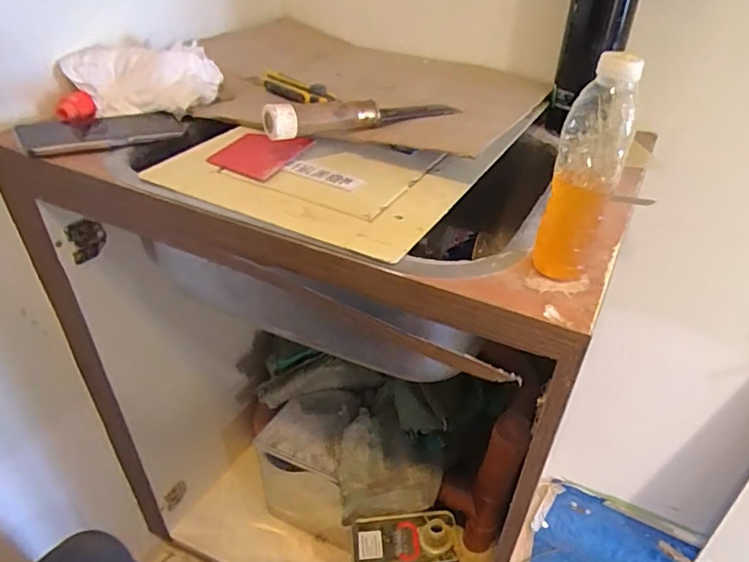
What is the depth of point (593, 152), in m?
0.423
